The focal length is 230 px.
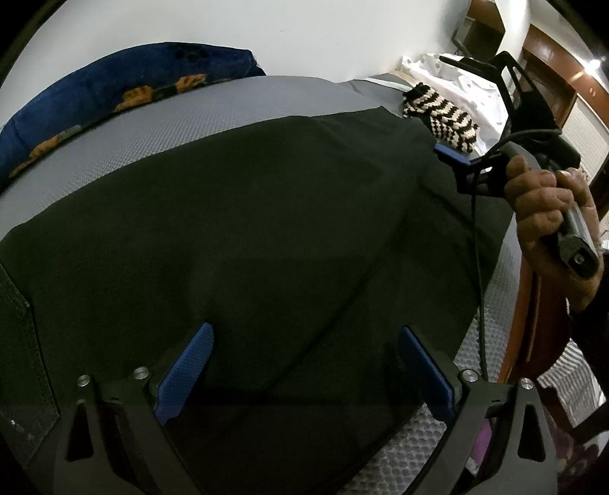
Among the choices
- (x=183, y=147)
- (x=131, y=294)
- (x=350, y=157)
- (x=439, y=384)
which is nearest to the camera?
(x=439, y=384)

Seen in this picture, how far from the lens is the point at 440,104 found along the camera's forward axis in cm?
52.8

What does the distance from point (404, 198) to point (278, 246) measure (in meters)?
0.14

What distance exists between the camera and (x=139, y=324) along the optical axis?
0.10 metres

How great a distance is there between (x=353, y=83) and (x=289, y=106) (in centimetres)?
47.8

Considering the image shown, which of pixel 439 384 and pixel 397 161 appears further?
pixel 397 161

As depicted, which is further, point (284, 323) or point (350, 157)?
point (350, 157)

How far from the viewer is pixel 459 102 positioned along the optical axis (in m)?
0.58

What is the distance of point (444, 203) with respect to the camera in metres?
0.22

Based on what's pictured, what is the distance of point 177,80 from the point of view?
278mm

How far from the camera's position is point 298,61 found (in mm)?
468

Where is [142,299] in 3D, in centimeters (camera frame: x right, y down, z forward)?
(-9.3, 2.3, 11.1)

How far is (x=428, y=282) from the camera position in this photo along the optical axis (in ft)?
0.52

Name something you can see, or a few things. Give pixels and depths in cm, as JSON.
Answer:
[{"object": "black pants", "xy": [244, 213], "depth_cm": 15.6}]

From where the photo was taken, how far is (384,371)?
118mm

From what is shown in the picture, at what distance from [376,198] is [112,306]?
21.2cm

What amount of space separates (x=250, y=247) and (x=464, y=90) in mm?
1081

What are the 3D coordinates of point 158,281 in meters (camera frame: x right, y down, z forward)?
(-0.085, 0.013, 0.119)
